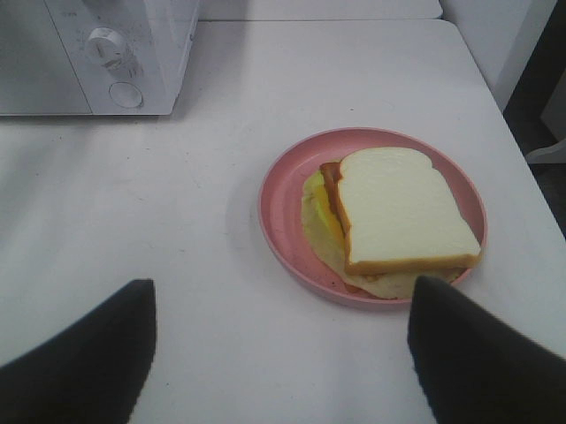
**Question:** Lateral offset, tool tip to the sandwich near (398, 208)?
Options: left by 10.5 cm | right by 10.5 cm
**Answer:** right by 10.5 cm

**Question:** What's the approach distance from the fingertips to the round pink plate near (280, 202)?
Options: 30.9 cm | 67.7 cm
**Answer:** 30.9 cm

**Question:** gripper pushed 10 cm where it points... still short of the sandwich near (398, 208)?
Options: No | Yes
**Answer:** Yes

